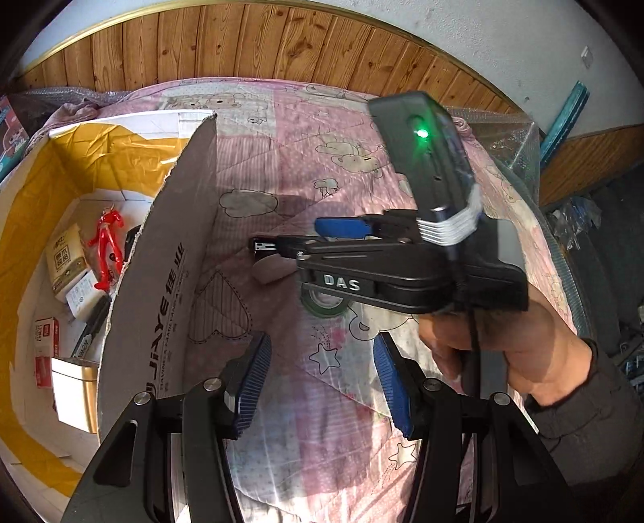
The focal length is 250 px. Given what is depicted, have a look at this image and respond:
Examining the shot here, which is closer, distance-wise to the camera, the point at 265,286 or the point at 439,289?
the point at 439,289

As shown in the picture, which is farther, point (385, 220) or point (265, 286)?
point (265, 286)

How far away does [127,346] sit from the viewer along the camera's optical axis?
79 millimetres

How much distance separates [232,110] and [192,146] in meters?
0.324

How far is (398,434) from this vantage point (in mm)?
190

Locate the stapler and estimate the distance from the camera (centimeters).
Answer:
(269, 271), 22.3 centimeters

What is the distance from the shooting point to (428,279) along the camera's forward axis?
101mm

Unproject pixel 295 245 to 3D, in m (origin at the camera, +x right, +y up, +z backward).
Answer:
(-0.020, 0.020, -0.180)

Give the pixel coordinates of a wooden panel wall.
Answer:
[241, 48]

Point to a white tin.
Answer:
(76, 394)

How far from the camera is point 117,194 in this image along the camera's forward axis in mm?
210

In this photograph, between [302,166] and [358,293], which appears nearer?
[358,293]

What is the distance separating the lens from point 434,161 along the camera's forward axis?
0.291 ft

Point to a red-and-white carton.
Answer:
(44, 350)

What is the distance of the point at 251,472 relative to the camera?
0.145m

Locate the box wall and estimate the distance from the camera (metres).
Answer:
[169,258], 0.127 metres

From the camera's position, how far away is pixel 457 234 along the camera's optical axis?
96mm

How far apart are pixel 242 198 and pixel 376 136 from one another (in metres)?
0.316

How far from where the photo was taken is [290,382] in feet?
0.631

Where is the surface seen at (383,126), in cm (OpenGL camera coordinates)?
(2.7, 6.5, -9.4)

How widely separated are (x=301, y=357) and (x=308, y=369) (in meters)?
0.012

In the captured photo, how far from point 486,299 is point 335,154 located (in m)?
0.333
